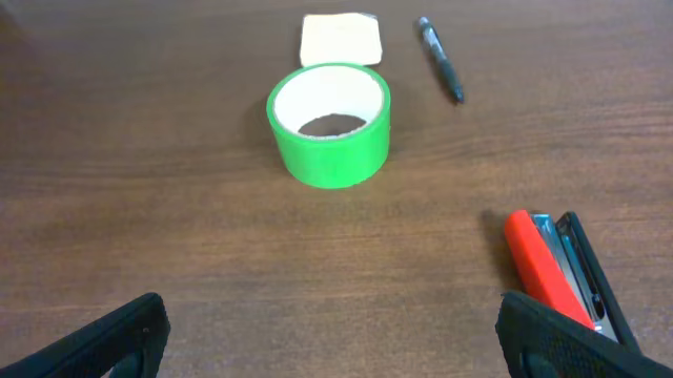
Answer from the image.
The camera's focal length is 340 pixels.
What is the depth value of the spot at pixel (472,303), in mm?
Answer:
202 mm
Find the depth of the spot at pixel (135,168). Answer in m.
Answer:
0.294 m
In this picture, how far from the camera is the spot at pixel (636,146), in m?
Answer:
0.254 m
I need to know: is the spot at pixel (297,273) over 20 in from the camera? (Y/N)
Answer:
N
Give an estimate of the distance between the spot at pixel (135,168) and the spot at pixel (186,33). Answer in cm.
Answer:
21.8 cm
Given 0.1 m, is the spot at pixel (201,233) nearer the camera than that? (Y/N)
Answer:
N
